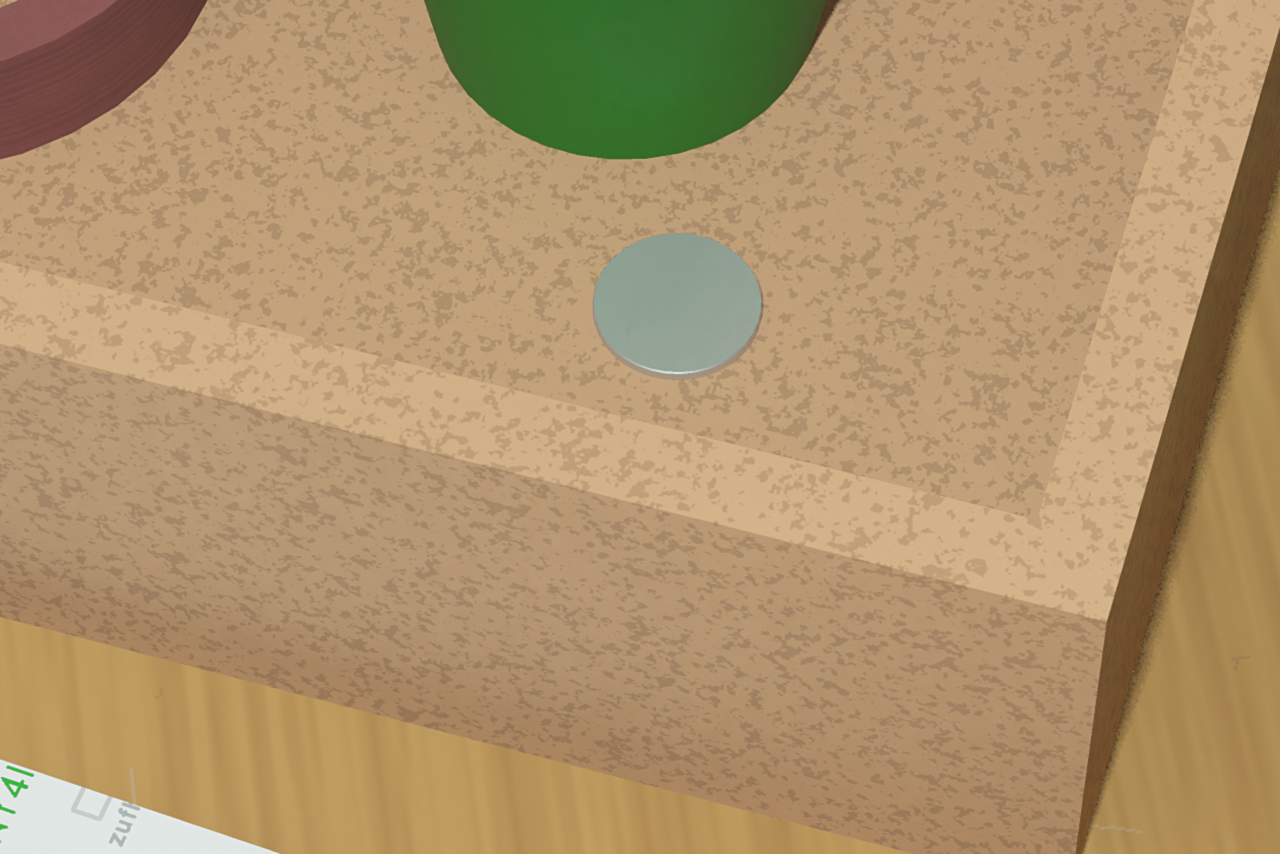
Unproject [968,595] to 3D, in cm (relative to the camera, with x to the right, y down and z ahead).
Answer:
(4.2, 2.2, 69.9)

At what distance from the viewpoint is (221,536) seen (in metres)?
0.743

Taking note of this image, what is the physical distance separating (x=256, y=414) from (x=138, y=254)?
105mm

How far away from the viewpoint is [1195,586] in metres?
0.784

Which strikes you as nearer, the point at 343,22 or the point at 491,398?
the point at 491,398

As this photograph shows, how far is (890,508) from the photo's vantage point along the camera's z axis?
2.308 feet

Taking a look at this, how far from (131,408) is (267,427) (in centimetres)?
2.0

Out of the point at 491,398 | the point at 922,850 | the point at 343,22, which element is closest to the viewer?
the point at 491,398

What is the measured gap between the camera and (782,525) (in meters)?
0.702

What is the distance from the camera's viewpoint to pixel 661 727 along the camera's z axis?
75.2 cm

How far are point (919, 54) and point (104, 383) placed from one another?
0.168m

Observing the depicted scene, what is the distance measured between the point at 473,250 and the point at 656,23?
0.170 ft

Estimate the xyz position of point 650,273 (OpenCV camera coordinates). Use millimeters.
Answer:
(2, -23, 808)

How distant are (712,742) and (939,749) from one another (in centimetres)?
3.5

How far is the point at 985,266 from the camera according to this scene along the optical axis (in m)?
0.811

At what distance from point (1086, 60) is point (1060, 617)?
157 millimetres

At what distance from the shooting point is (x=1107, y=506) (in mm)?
703

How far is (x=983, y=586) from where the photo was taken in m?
0.697

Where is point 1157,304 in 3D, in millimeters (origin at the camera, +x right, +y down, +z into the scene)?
(69, -16, 720)

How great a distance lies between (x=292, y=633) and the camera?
2.495ft

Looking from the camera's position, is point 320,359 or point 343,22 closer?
point 320,359

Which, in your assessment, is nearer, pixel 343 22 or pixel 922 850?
pixel 922 850

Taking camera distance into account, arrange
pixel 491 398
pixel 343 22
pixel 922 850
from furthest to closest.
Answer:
pixel 343 22
pixel 922 850
pixel 491 398
